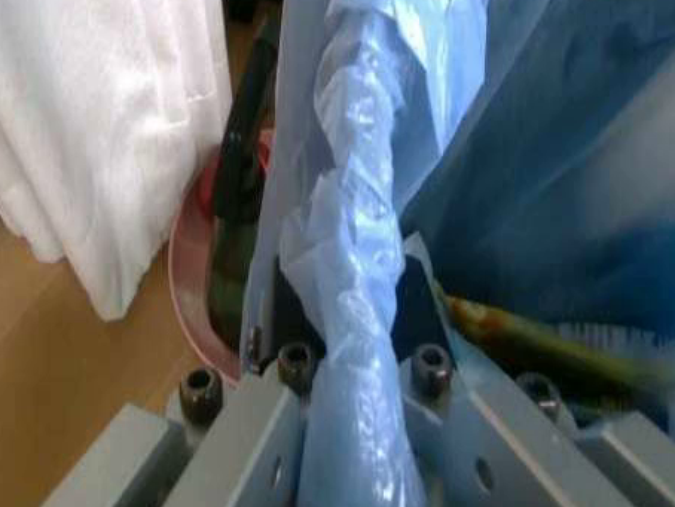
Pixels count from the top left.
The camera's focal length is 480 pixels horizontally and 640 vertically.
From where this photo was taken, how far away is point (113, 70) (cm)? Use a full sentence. The depth of point (113, 70) is 30.2 cm.
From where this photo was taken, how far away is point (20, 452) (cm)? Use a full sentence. The depth of point (20, 452) is 38.7 cm.
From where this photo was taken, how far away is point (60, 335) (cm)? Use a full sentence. The depth of point (60, 335) is 42.2 cm.
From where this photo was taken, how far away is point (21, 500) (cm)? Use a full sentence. The depth of point (21, 500) is 37.7 cm.
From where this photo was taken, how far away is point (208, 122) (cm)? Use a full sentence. The depth of point (208, 122) is 43.2 cm.
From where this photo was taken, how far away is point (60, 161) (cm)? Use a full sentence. The depth of point (60, 161) is 29.7 cm.
